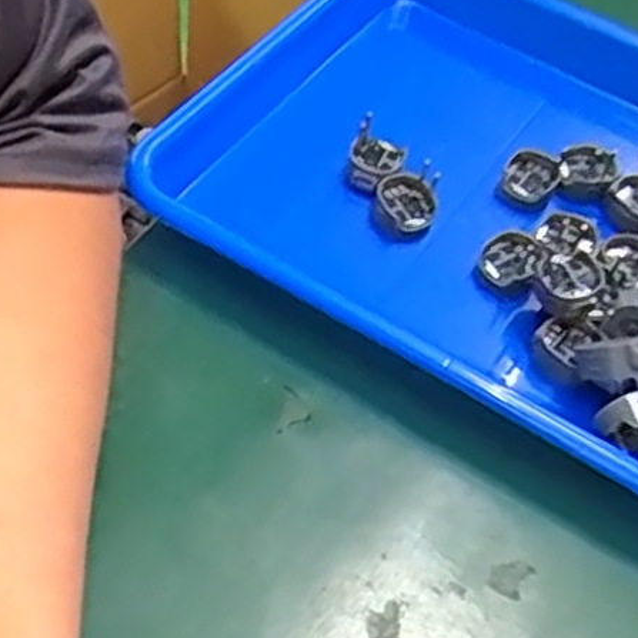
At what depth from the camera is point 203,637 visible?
1.066 feet

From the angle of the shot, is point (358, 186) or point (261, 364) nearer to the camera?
point (261, 364)

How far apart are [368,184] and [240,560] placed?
19.1 centimetres

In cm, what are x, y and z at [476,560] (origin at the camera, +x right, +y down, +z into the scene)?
(5.7, 8.7, 35.7)

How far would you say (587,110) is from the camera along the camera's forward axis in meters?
0.537

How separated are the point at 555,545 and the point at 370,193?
0.180 metres

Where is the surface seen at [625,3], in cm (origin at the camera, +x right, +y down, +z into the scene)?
(21.3, -21.9, 70.9)

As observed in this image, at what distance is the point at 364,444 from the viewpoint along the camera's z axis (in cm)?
38.5

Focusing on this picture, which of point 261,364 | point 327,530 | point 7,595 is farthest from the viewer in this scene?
point 261,364

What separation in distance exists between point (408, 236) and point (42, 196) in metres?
0.168

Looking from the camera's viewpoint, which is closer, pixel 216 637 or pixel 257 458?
pixel 216 637

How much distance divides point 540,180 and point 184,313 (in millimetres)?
182

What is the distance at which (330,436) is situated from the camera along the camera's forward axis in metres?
0.385

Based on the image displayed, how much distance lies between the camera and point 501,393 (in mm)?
368

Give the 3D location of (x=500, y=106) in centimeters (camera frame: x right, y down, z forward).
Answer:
(10.0, -11.7, 55.7)

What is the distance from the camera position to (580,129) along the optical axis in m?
0.537

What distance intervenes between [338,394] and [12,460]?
14.1cm

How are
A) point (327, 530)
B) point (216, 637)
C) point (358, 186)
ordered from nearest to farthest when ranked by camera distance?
point (216, 637)
point (327, 530)
point (358, 186)

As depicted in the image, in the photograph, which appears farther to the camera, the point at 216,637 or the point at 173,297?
the point at 173,297

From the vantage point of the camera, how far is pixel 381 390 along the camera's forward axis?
1.316 ft

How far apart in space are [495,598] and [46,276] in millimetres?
193

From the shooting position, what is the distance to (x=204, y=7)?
1215 mm

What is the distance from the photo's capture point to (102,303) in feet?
1.177
